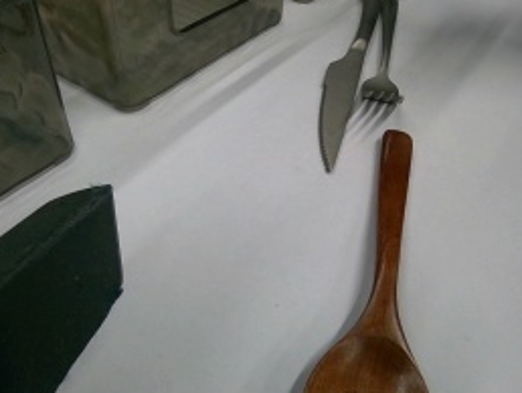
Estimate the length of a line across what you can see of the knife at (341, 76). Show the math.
Physical span ≈ 2.0 cm
Edge pixels: (326, 72), (357, 81)
Span in the image = √((357 - 326)² + (81 - 72)²) = 32 px
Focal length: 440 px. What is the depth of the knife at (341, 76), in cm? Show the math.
Depth = focal length × physical span / span in the image = 440 × 2.0 / 32 = 27.5 cm
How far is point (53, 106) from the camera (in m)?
0.18
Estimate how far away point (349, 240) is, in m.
0.19
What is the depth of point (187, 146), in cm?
21.7
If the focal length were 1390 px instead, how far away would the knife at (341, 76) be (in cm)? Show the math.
Depth = focal length × physical span / span in the image = 1390 × 2.0 / 32 = 86.9 cm
